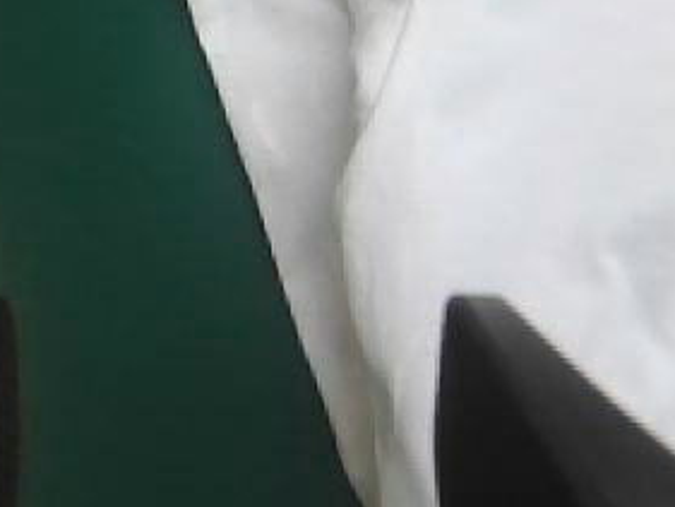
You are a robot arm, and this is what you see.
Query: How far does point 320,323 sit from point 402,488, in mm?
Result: The segment joining point 402,488 and point 320,323 has a length of 53 millimeters.
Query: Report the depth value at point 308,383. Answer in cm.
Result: Point 308,383 appears at a camera distance of 33.5 centimeters.
